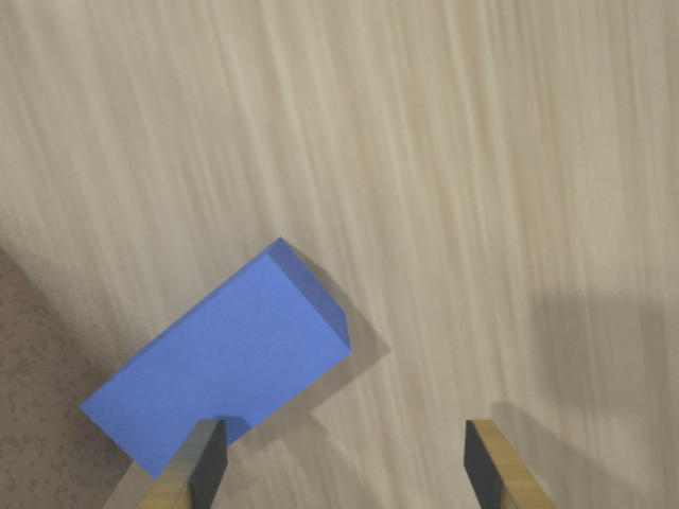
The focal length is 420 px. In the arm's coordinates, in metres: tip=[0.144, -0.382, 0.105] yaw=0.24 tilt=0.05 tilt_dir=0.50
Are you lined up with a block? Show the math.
Block: pixel (224, 360)
Where the gripper would land: (339, 371)
Gap right in the image ≈ -0.034 m
Gap up in the image ≈ 0.022 m
Image right, in the arm's axes = (cos(yaw), sin(yaw)) = (cos(0.24), sin(0.24)) = (0.971, 0.238)
Image up, in the arm's axes = (-sin(yaw), cos(yaw)) = (-0.238, 0.971)
Move = gap right × image right + gap up × image up = -0.034 × (0.971, 0.238) + 0.022 × (-0.238, 0.971) = (-0.038, 0.013) m
Goal = tip + move = (0.144, -0.382) + (-0.038, 0.013) = (0.106, -0.369) m
Length of the move = √((-0.038)² + 0.013²) = 0.040 m
Lined up (within 0.02 m)? 0.040 ≥ 0.02, so no
